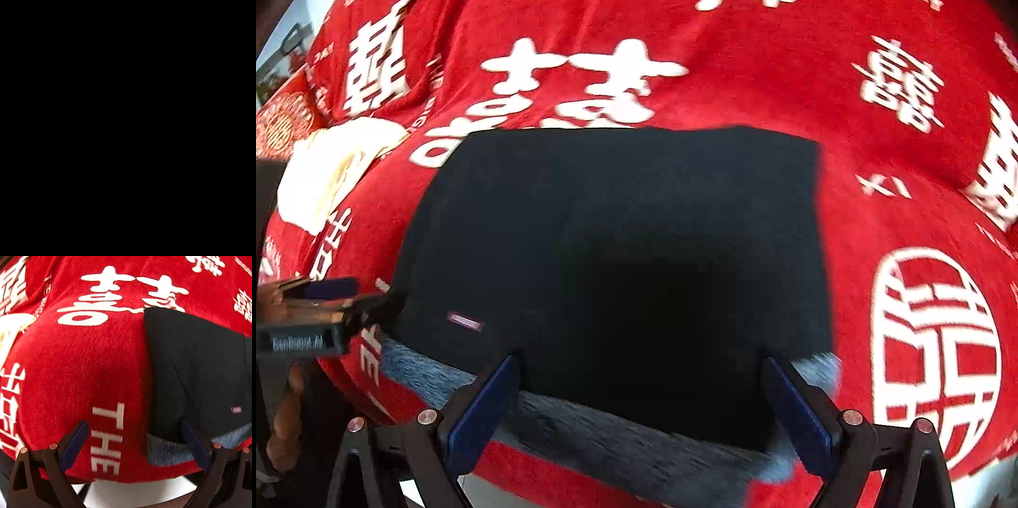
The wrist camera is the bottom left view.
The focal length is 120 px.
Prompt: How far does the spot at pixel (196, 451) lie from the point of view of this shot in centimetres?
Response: Around 7cm

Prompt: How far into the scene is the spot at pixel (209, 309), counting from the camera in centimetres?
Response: Around 32cm

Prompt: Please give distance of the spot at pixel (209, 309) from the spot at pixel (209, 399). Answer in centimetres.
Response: Around 43cm

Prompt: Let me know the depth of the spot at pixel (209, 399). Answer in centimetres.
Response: Around 12cm

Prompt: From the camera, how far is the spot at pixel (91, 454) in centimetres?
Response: Around 13cm

